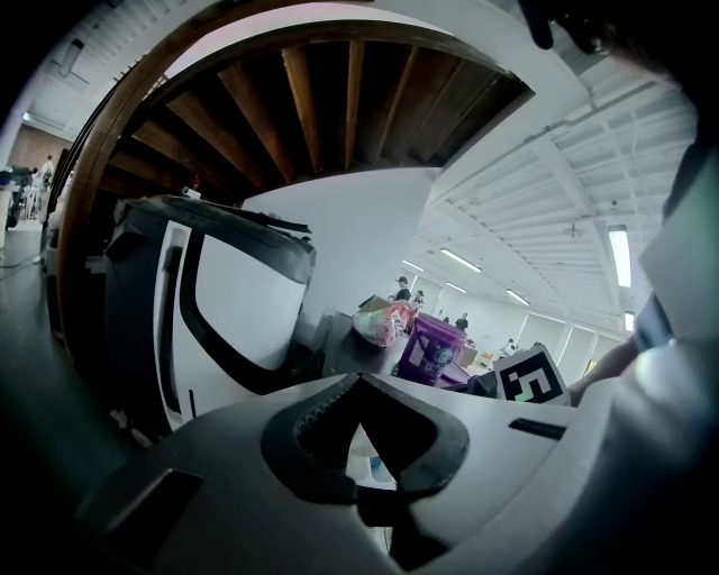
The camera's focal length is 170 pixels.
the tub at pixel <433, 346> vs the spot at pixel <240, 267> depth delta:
0.08 meters
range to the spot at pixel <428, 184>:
1.57 meters
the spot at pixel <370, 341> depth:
0.56 meters
